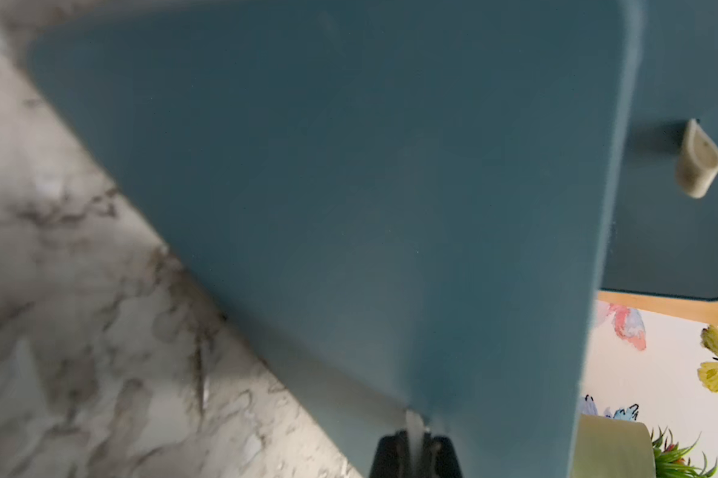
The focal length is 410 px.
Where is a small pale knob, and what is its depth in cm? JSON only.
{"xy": [701, 160], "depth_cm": 14.3}
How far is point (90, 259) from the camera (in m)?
0.063
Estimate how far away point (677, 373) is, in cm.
58.2
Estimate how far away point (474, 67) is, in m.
0.044
